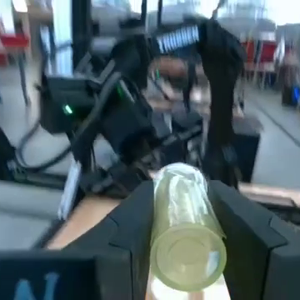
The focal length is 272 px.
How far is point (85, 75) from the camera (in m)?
0.37
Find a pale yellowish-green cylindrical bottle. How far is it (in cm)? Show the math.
Pixel: (182, 225)
Edge pixels: (152, 226), (222, 229)
Size in pixels = √((222 − 152)² + (229 − 226)²) = 70 px
Physical size ≈ 2.1 cm
Distance from the camera = focal length × physical size / size in pixels = 272 × 2.1 / 70 = 8.2 cm
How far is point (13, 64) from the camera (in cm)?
444.4
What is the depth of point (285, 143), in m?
3.97
